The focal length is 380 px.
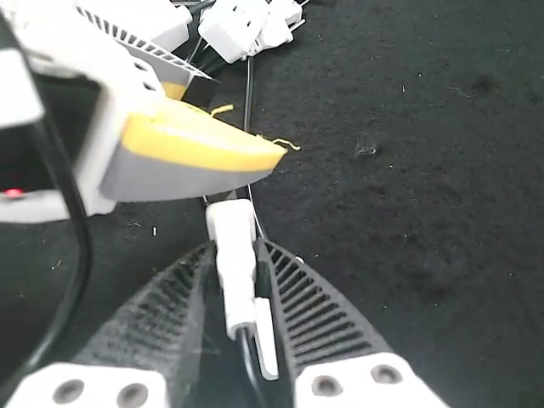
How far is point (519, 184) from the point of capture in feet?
0.763

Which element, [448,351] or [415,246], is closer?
[448,351]

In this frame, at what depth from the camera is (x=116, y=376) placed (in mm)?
73

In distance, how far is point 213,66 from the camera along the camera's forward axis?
25.5cm

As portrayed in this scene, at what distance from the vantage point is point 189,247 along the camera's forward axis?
19.7 centimetres

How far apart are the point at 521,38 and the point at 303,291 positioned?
12.37 inches

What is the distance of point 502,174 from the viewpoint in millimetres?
235

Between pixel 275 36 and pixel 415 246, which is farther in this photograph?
pixel 275 36

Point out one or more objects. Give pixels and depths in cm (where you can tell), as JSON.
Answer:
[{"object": "white sockets", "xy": [239, 20], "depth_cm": 23.6}, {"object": "thin black cable", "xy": [248, 85]}, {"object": "white plug", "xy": [231, 275], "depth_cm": 11.9}]

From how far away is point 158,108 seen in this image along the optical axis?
100mm

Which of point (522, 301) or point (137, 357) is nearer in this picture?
point (137, 357)

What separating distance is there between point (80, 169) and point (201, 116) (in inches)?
1.47

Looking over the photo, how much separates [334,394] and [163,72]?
121mm

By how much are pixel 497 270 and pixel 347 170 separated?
95mm

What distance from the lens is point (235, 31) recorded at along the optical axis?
0.764 feet

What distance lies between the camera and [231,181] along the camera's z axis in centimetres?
12.1

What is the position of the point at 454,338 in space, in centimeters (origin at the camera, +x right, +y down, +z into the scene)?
(8.9, 6.7, 18.5)

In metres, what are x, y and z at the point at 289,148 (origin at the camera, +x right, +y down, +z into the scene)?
(0.013, -0.030, 0.231)
